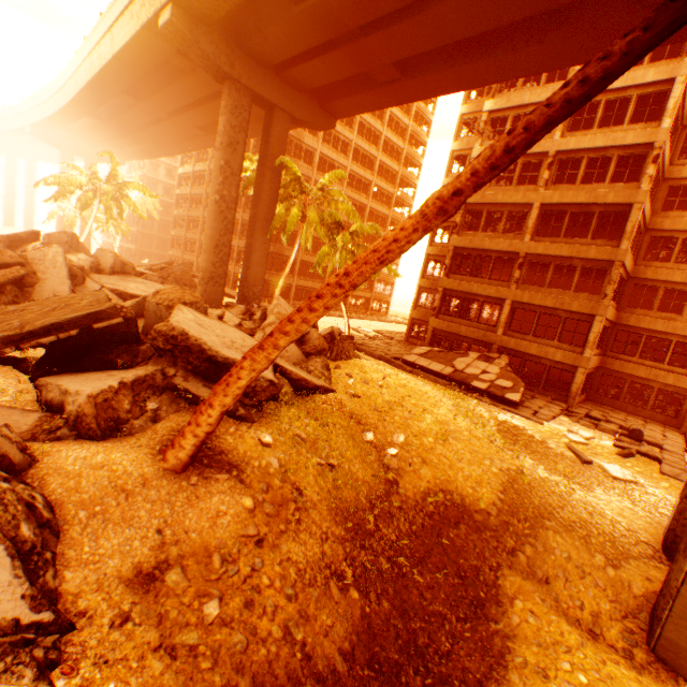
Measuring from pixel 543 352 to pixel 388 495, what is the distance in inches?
666

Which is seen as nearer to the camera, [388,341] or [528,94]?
[528,94]

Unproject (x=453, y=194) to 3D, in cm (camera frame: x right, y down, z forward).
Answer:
(115, -155, 359)

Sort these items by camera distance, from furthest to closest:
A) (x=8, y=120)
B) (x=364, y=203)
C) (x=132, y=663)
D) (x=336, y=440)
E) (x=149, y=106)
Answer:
(x=8, y=120) → (x=364, y=203) → (x=149, y=106) → (x=336, y=440) → (x=132, y=663)

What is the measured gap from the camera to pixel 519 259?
21.8 m

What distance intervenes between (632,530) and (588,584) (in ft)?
9.03

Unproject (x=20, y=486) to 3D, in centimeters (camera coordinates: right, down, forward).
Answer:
(-406, 181, 433)

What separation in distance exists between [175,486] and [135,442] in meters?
1.19

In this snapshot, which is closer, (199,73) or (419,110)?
(199,73)

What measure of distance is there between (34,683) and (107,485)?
2.26 metres

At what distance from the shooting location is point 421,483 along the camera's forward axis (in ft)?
30.1

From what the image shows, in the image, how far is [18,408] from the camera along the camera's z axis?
19.7 feet

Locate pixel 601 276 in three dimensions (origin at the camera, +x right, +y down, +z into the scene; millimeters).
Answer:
(19318, -5020, 25703)

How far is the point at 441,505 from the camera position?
355 inches

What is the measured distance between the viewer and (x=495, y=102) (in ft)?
74.9

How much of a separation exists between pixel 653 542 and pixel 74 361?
16.1m

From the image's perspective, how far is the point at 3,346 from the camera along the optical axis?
6043 mm

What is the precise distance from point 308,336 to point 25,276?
12202mm

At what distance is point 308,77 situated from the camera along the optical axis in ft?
67.2

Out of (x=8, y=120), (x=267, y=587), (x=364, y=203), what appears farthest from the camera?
(x=8, y=120)

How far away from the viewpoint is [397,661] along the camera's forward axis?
19.2 ft

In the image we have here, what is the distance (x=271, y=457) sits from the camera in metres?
6.91
